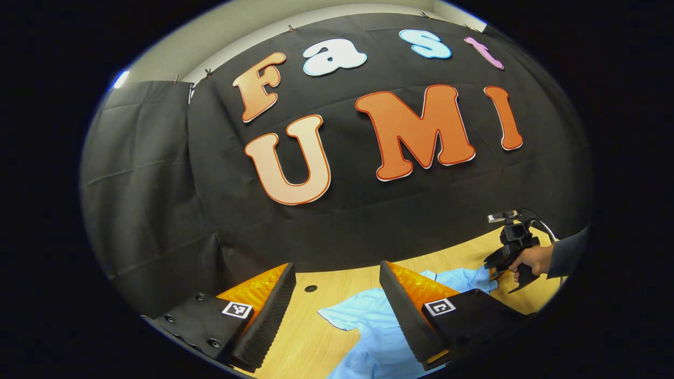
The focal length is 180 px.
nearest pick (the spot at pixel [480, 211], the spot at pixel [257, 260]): spot at pixel [480, 211]
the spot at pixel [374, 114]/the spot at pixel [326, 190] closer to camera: spot at pixel [374, 114]
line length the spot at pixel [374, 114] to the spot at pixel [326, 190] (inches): 13
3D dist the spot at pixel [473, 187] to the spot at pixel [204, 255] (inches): 45
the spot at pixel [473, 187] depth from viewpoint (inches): 19
